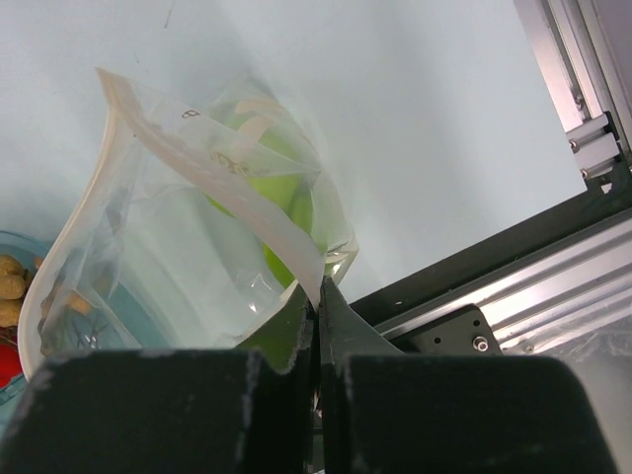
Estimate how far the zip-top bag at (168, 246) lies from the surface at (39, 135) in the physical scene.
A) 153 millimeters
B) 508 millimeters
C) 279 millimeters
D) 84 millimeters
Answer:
A)
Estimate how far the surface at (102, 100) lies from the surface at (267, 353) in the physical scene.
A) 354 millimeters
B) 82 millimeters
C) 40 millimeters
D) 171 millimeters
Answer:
A)
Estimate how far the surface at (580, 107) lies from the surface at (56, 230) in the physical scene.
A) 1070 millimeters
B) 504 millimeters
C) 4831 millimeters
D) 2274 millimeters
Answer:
B)
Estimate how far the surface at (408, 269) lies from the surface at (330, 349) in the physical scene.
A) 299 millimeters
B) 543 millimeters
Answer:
A)
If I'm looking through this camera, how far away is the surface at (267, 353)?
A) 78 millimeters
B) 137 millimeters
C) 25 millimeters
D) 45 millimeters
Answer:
A)
